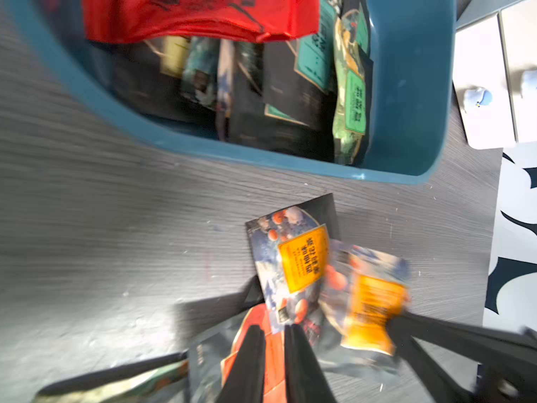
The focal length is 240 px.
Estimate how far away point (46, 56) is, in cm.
5.8
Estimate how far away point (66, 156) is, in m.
0.110
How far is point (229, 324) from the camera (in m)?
0.146
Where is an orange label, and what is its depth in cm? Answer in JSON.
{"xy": [303, 251], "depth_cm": 17.5}
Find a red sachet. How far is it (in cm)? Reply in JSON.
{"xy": [119, 21], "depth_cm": 10.6}
